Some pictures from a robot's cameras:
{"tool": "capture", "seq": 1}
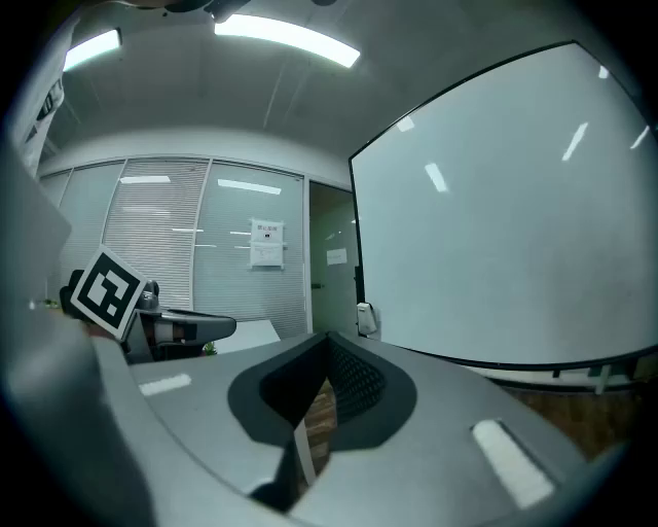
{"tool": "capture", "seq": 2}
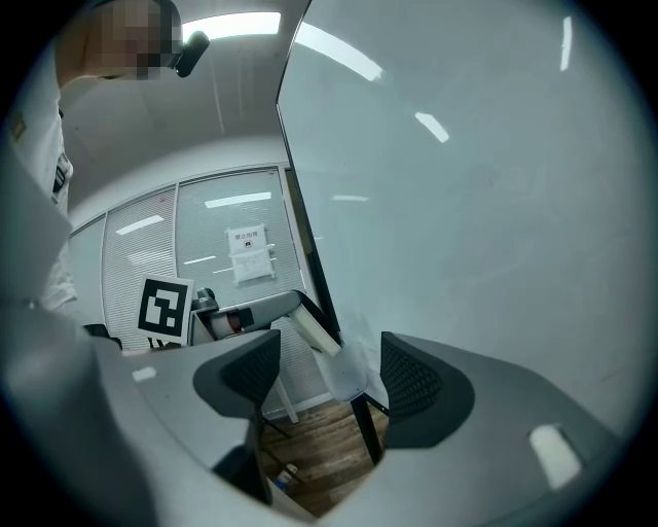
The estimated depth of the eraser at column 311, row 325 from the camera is 0.2 m.
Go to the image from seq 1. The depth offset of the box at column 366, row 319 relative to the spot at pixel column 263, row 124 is -1.0 m.
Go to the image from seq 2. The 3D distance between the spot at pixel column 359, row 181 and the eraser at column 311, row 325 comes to 0.2 m.
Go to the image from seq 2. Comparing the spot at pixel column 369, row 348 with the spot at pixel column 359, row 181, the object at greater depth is the spot at pixel column 369, row 348.
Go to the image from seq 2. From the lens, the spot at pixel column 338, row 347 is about 0.2 m away.
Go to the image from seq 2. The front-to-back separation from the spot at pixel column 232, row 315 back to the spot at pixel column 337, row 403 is 0.9 m.
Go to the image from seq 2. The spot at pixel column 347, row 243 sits 0.2 m from the camera.
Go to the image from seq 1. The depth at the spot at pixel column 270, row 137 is 1.5 m.
